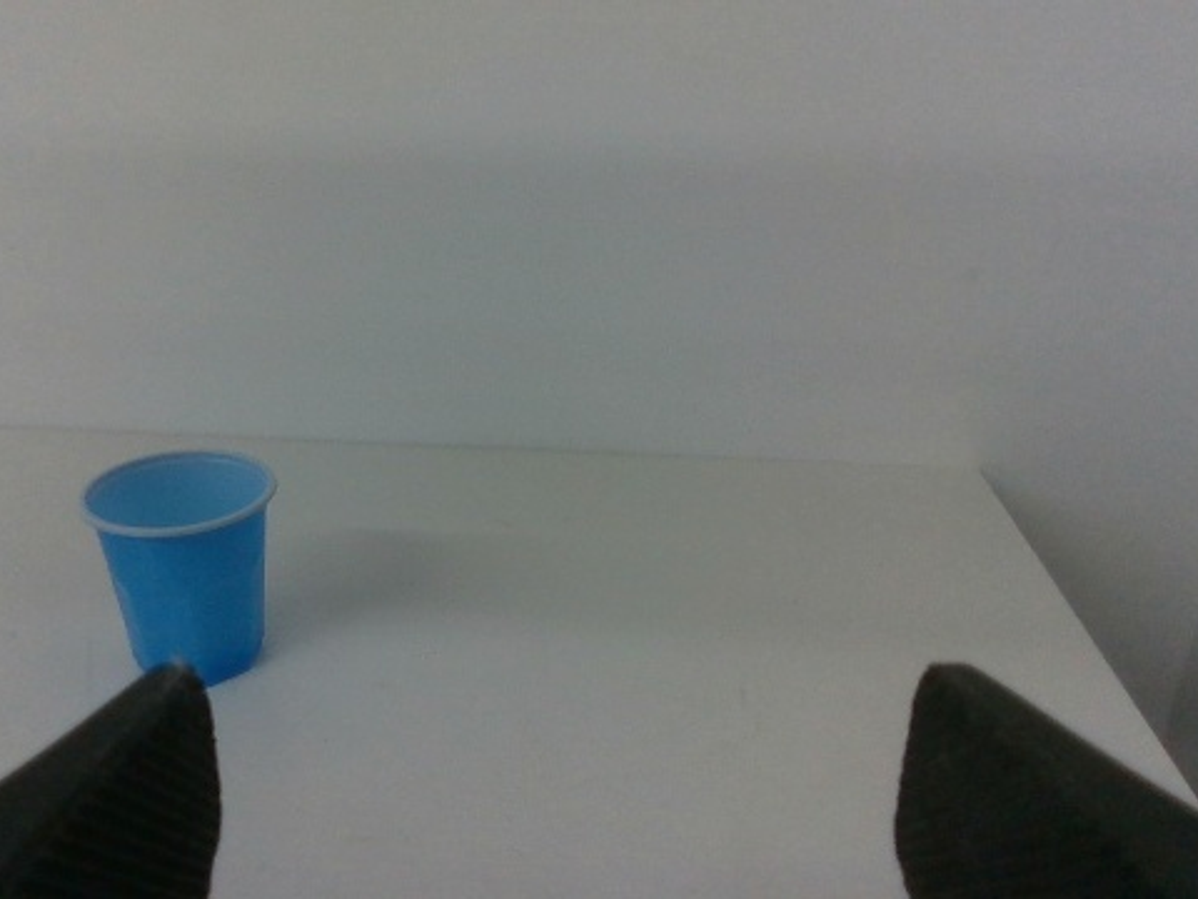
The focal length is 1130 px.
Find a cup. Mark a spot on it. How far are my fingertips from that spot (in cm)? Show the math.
Where the fingertips would meet: pixel (554, 759), depth ~ 11.9 cm
Cup: pixel (183, 568), depth ~ 41.3 cm
Forward = object depth - fingertip depth = 41.3 - 11.9 = 29.4 cm
Right of the fingertips ~ -11.8 cm
Down from the fingertips ~ 0.9 cm
Total distance = sqrt(forward**2 + right**2 + down**2) = sqrt(29.4**2 + (-11.8)**2 + 0.9**2) = 31.7 cm
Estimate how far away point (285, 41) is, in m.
0.58
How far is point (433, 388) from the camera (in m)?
0.65
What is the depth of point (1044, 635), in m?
0.49
